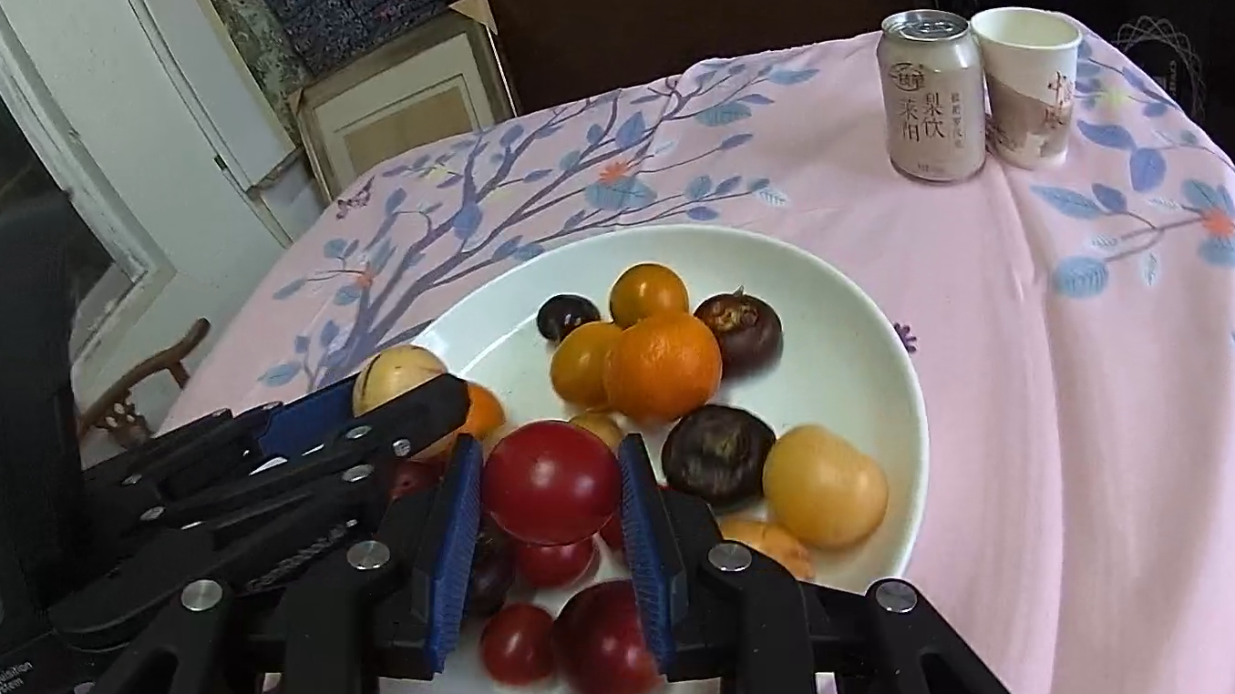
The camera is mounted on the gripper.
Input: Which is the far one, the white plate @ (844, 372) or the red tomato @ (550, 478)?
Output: white plate
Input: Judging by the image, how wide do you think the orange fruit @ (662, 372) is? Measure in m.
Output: 0.046
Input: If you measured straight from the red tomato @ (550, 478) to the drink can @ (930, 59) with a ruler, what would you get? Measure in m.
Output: 0.282
